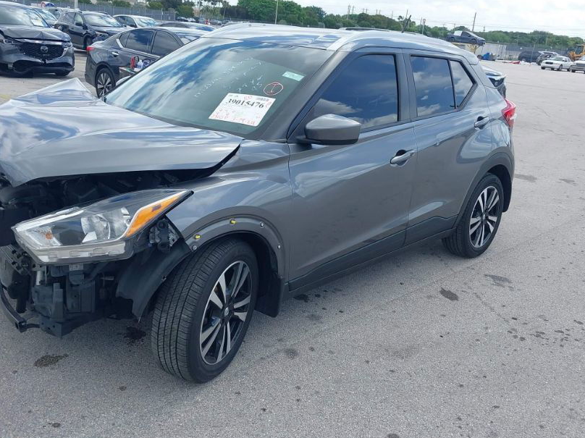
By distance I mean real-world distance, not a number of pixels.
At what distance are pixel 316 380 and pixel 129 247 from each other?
1.33 meters

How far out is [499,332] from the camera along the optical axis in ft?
13.7

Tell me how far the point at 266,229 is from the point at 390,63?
1.66 metres

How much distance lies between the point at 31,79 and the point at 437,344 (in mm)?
13268

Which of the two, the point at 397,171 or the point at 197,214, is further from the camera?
the point at 397,171

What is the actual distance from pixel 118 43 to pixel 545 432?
1150cm

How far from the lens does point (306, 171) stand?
345cm

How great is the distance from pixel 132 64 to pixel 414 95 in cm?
813

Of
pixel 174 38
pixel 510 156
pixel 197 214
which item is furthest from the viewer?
pixel 174 38

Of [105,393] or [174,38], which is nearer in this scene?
[105,393]

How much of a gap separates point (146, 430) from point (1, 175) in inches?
59.5

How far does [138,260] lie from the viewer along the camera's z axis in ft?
9.39

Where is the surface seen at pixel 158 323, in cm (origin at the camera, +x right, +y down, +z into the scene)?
(-64, 50, 297)

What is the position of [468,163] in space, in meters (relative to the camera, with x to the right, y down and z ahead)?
(1.35, -0.43, 4.81)

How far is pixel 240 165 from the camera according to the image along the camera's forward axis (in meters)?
3.17

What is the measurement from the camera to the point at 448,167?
4592mm

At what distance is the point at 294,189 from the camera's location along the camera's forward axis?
336 centimetres

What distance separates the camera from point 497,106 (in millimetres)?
5320

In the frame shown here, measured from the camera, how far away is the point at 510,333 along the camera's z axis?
4187 millimetres

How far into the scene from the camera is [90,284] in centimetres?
280

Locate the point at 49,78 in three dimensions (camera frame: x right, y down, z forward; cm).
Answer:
(-602, -348, 1508)

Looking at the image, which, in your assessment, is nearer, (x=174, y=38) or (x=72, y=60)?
(x=174, y=38)

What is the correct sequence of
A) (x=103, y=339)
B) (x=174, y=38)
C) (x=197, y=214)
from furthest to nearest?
(x=174, y=38), (x=103, y=339), (x=197, y=214)
